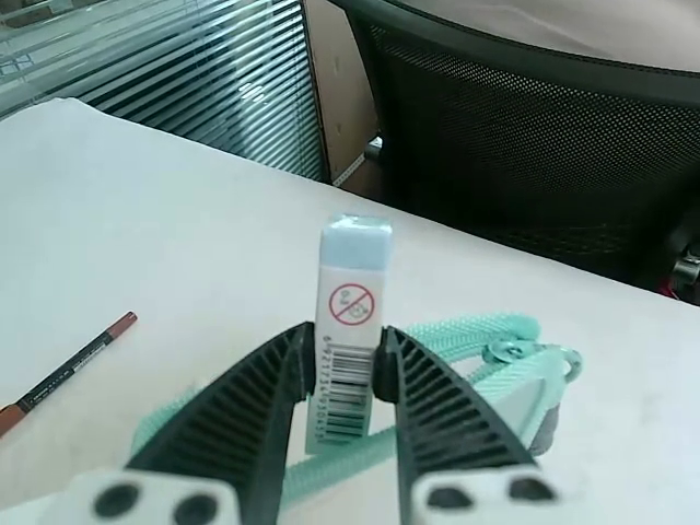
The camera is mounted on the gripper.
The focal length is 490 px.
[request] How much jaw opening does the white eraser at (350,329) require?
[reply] Around 1.7 cm across.
